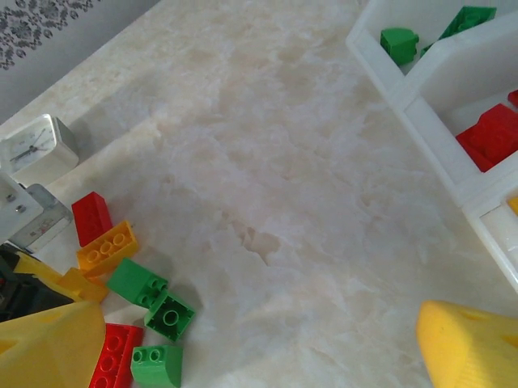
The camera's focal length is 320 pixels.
If this image were displayed normally, would the small green lego located at x=398, y=42 show up on the right or left half?

Right.

Suppose the small green lego located at x=398, y=42 was accidentally set down in the green brick located at x=170, y=315's spot. To return it, should it go left or right in this view?

Right.

Which of the green brick located at x=170, y=315 or the small green lego located at x=398, y=42 has the larger y coordinate if y increases downward in the image?

The green brick.

